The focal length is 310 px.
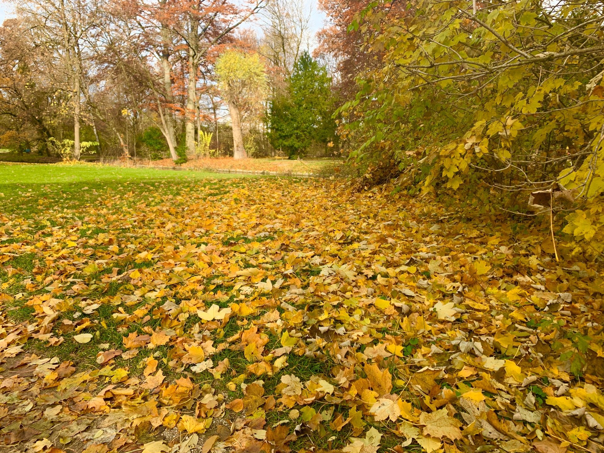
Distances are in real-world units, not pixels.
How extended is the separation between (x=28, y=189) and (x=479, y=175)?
9.35 meters

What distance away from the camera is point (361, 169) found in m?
6.83

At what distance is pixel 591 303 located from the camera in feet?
6.76

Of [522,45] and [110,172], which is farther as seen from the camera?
[110,172]

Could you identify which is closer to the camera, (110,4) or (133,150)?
(110,4)

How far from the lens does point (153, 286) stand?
8.84 feet

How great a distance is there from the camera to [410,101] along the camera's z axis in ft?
12.2

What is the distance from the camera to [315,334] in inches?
78.0

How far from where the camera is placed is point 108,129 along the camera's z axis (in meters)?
25.7

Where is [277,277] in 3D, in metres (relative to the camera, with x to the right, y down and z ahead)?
(-0.22, 0.45, 2.79)

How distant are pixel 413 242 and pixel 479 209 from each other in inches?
47.1

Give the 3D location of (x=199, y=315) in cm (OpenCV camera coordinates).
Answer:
(-71, 61, 217)

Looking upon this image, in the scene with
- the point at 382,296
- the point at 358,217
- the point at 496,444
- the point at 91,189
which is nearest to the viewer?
the point at 496,444

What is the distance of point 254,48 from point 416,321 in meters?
24.6

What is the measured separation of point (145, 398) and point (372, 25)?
304 cm

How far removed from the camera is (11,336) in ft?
6.82

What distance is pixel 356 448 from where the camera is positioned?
4.09ft

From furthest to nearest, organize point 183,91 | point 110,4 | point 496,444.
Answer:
point 183,91
point 110,4
point 496,444

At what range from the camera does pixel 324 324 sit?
6.80ft

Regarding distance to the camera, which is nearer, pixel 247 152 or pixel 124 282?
pixel 124 282

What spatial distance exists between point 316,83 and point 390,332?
68.6 feet

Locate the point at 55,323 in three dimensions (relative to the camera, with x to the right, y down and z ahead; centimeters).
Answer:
(-177, 70, 224)

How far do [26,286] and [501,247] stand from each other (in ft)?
14.1
